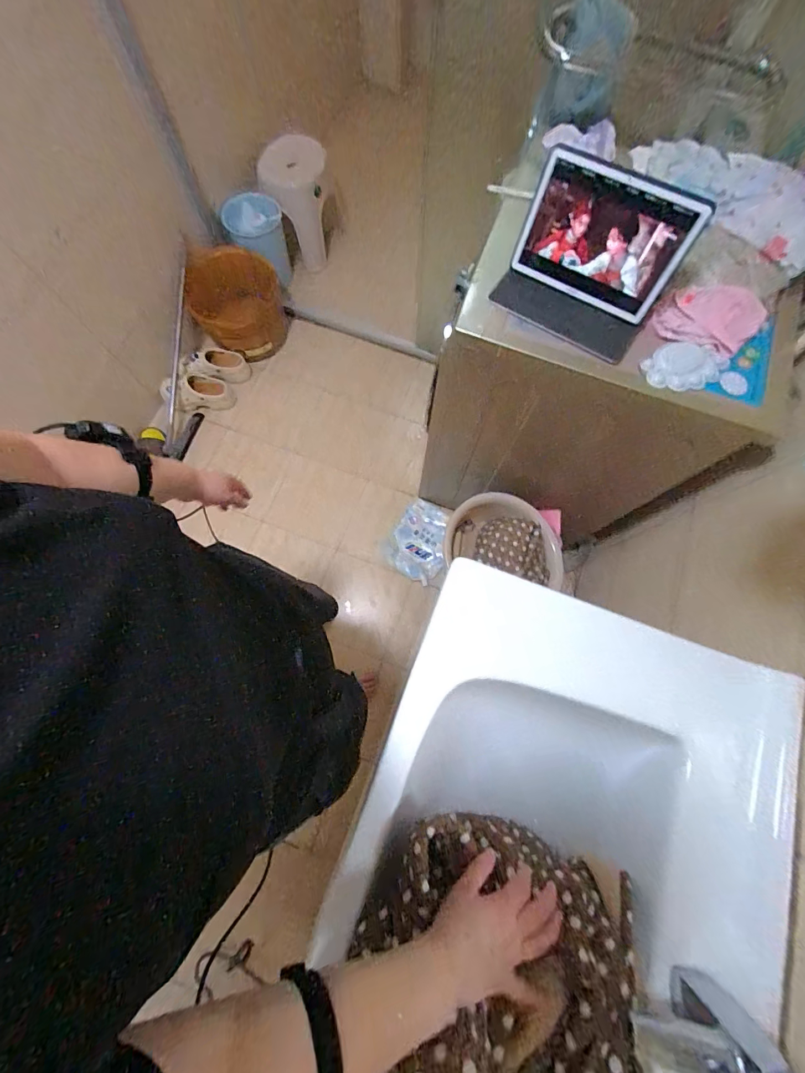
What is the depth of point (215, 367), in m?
1.538
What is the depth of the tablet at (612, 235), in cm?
64.9
